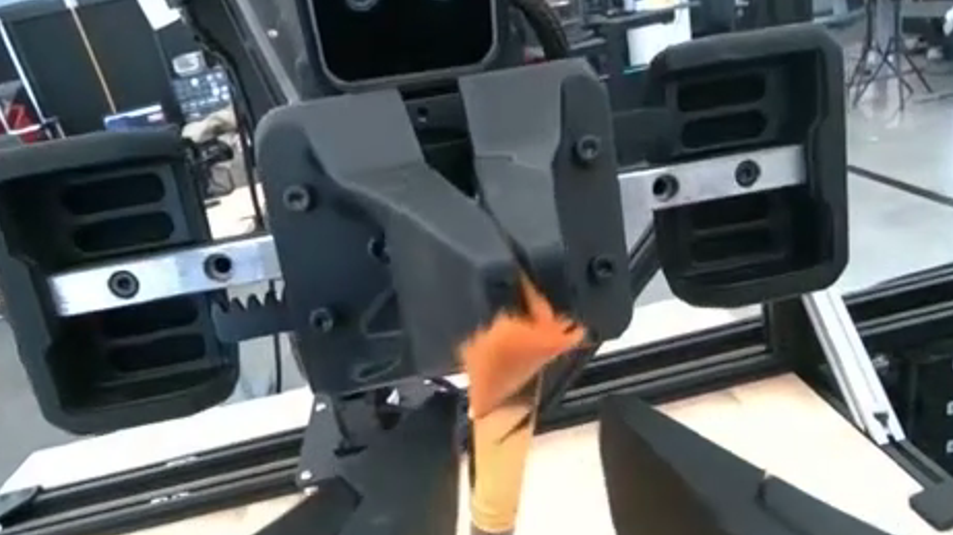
In the wrist view, how should the gripper be shifted to sit in line with the thin orange paintbrush?
[a] left: 0 inches, down: 1 inch
[b] left: 0 inches, up: 1 inch
b
Estimate the camera's range to the thin orange paintbrush. Answer in inches. Roughly is fine.
3 inches
